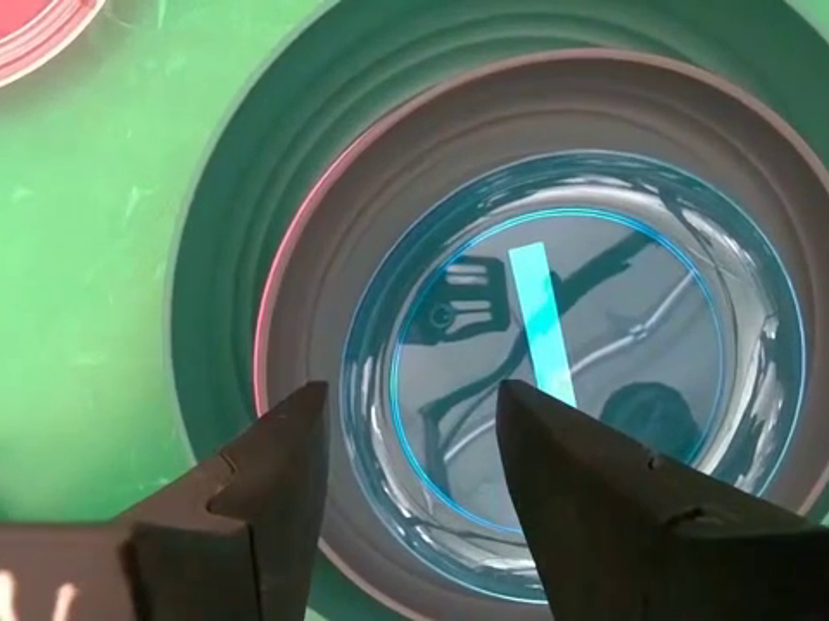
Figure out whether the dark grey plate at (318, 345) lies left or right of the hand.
Left
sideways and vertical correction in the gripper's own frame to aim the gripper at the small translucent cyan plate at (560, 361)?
Right: 5.5 cm, then down: 2.1 cm
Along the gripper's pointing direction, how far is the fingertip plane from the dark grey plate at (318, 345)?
6.4 cm
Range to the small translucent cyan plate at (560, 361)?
18.3 cm
